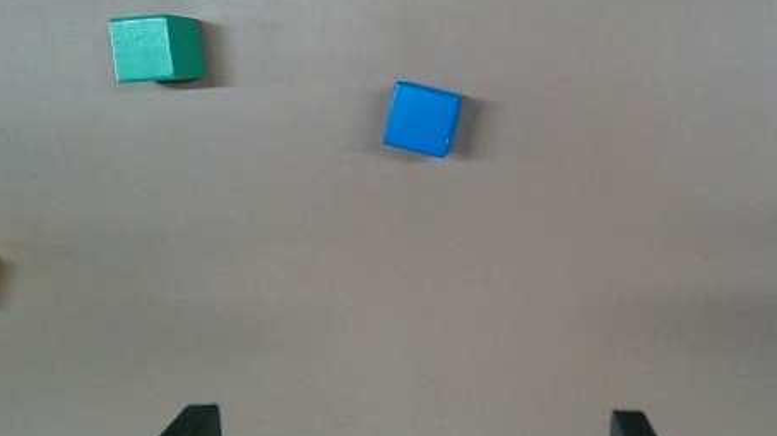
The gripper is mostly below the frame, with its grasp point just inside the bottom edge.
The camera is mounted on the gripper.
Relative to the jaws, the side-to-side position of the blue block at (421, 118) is 20 mm left.
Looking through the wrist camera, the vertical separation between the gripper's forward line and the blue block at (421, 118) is 70 mm up.
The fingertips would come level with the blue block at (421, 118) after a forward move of 353 mm.
